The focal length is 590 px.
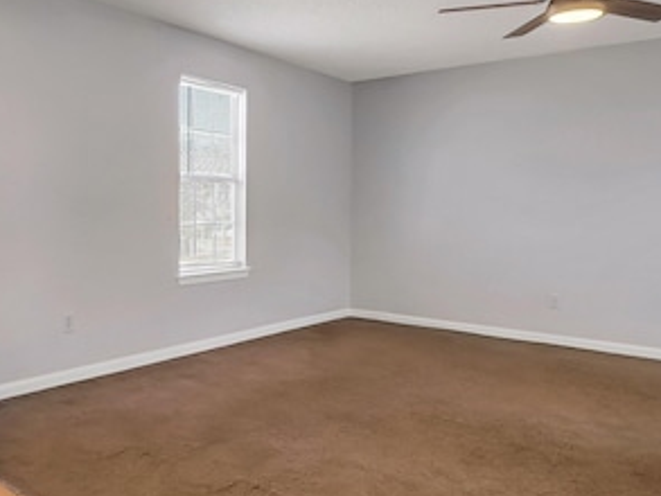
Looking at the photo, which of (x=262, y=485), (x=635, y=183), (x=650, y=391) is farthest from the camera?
(x=635, y=183)

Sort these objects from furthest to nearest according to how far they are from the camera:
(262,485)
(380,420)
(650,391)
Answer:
(650,391), (380,420), (262,485)

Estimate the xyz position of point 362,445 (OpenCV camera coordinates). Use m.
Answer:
(0.11, 1.00, 3.17)

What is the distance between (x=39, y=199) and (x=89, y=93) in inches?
32.4

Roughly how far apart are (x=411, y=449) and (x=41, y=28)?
324cm

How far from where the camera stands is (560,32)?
16.6ft

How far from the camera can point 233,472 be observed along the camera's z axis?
2.69 metres

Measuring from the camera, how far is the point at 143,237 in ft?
13.7

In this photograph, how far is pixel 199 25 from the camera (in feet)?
14.4

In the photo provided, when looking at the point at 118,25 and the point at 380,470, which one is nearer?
the point at 380,470

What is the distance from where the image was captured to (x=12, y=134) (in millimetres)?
3208

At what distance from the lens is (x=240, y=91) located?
201 inches

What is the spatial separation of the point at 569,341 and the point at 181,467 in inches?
165

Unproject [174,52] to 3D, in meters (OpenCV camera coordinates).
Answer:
(-1.23, -1.53, 4.36)

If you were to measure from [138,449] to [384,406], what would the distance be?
5.23 ft

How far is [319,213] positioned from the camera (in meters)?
6.25

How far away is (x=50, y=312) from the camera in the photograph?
139 inches

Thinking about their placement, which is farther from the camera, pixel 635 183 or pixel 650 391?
pixel 635 183

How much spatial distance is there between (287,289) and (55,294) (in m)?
2.67

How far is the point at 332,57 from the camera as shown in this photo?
554 centimetres

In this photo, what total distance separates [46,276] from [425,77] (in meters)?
4.41

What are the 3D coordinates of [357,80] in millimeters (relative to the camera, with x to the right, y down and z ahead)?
(215, -1849, 6576)
